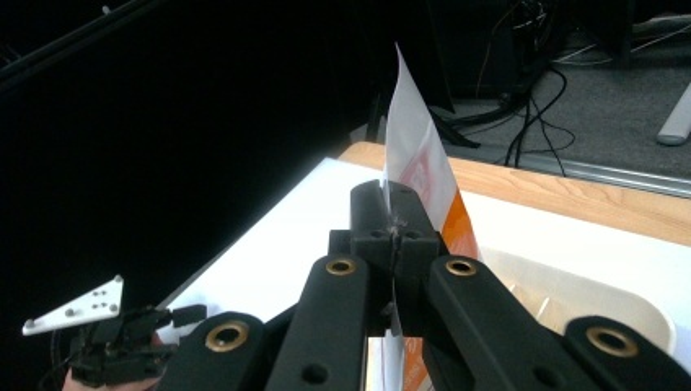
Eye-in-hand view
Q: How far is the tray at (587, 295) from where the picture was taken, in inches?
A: 9.5 in.
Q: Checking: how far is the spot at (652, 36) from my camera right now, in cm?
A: 163.3 cm or so.
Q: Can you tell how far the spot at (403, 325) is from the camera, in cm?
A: The spot at (403, 325) sits about 8.3 cm away.
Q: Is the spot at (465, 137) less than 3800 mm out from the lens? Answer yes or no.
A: Yes
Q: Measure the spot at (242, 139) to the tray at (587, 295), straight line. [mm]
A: Roughly 1050 mm.
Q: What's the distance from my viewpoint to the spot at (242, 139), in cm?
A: Somewhere near 113.3 cm.
